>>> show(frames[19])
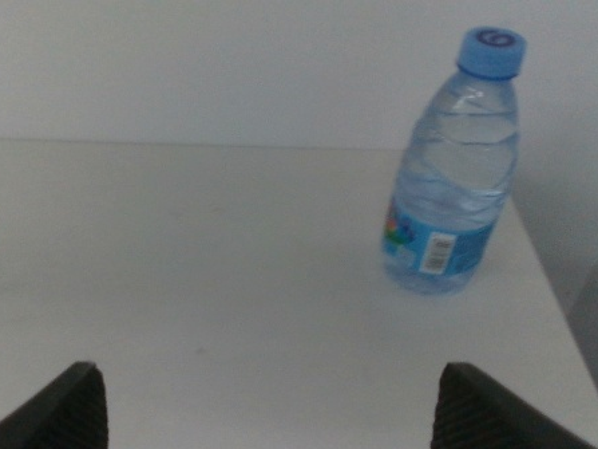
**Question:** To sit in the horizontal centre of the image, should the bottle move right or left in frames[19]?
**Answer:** Left

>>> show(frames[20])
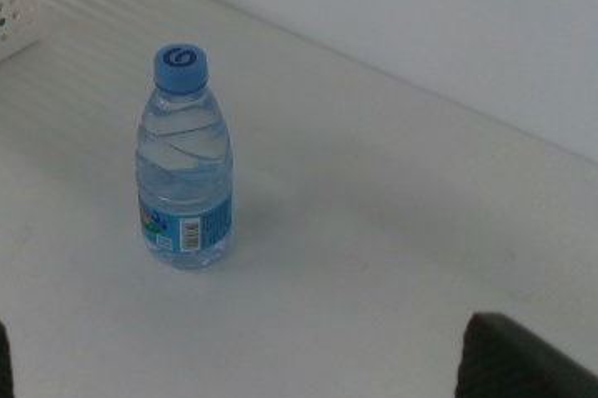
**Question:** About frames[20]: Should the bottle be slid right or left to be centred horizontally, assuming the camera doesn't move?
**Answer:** Right

